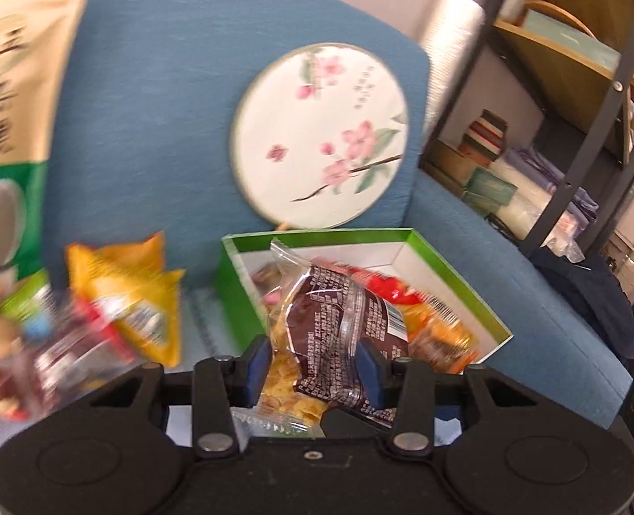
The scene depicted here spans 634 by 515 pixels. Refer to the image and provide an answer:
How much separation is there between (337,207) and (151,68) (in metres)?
0.24

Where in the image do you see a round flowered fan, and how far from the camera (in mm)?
[322, 139], 308 mm

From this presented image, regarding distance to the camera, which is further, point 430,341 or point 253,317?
point 430,341

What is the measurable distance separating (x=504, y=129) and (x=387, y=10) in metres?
0.30

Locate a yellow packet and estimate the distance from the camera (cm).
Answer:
(135, 300), 21.6 cm

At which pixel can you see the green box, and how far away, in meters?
(317, 238), 0.363 meters

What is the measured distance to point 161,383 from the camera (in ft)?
0.27

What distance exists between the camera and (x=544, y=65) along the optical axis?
439 mm

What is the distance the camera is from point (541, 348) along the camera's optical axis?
30.8 cm

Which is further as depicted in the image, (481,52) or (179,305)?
(481,52)

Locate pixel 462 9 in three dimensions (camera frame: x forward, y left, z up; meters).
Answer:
(0.346, -0.213, 0.364)

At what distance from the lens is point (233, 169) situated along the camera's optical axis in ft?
0.95

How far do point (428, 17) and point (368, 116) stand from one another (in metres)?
0.27

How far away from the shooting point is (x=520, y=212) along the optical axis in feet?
1.93

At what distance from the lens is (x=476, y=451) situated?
52mm

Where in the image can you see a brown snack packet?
(335, 331)

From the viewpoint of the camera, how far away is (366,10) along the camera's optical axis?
0.35m

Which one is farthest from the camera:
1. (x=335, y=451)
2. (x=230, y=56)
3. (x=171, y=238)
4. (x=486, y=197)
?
(x=486, y=197)

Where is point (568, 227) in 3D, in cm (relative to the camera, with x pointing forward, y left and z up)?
(58.9, -57.2, 7.2)

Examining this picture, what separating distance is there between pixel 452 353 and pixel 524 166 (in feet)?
1.93

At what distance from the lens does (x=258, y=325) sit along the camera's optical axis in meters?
0.24
